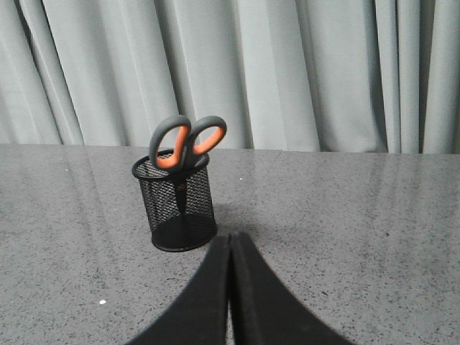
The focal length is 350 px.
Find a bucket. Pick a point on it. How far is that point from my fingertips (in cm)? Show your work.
Where the fingertips would meet: pixel (234, 260), depth: about 11.7 cm
Bucket: pixel (177, 203), depth: about 38.0 cm
Ahead = object depth - fingertip depth = 38.0 - 11.7 = 26.3 cm
Right of the fingertips: about -6.0 cm
Down from the fingertips: about 1.0 cm
Total distance = sqrt(ahead^2 + right^2 + down^2) = sqrt(26.3^2 + (-6.0)^2 + 1.0^2) = 27.0 cm
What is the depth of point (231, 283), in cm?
8.8
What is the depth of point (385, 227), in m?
0.404
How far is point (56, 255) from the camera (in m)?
0.426
